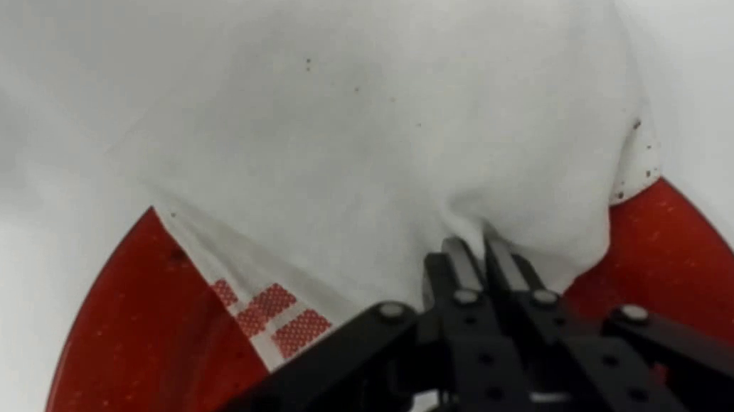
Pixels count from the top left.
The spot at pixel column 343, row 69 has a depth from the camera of 7.3 inches.
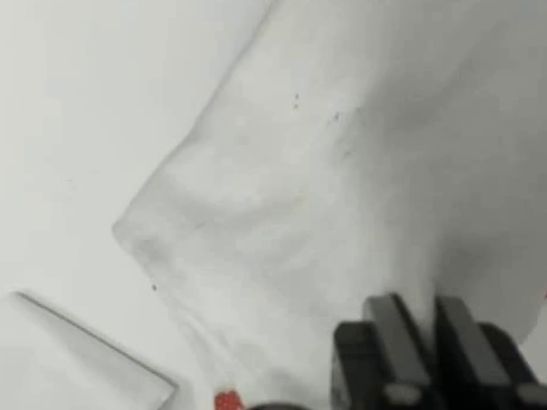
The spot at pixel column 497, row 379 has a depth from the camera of 5.4 inches.
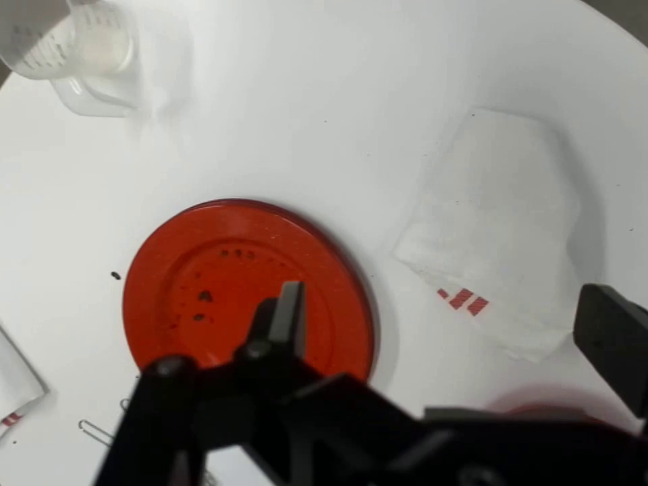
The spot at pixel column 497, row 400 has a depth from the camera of 18.7 inches.
